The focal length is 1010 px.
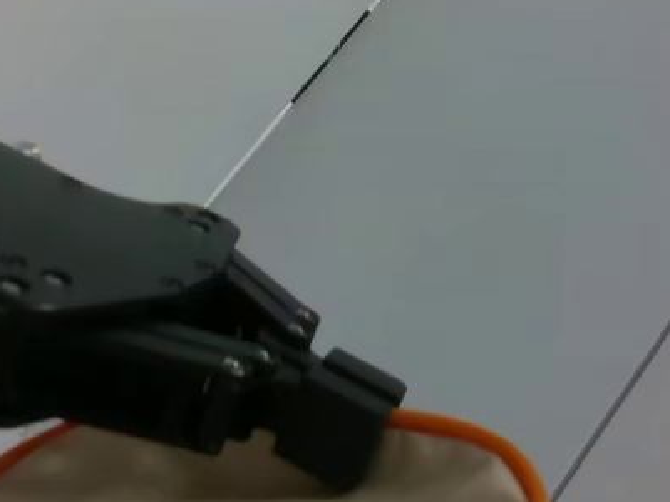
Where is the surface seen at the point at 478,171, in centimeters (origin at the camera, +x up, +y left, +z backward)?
(5.6, -10.0, -70.4)

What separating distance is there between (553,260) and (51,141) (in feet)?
1.248

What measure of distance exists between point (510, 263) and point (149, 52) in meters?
0.326

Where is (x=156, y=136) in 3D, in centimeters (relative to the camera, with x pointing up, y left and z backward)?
(9.2, 14.2, -80.8)

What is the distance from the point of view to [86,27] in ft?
2.442

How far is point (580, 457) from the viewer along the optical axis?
0.585m

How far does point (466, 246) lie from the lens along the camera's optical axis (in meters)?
0.680

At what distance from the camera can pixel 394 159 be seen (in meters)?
0.751

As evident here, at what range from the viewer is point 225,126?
83.9 centimetres

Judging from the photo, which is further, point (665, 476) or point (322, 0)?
point (322, 0)

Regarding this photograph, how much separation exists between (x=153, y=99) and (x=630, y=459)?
0.446 meters

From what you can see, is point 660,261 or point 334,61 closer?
point 660,261

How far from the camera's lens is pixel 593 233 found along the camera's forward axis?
25.27 inches

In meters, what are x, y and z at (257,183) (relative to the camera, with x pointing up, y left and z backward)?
(0.054, 0.062, -0.808)

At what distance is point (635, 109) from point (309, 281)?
256 mm

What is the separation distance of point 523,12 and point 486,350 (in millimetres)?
270

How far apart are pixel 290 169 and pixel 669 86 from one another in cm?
29.2

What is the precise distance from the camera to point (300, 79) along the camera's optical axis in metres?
0.859

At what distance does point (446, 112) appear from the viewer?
2.436 ft

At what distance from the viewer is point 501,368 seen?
0.627m
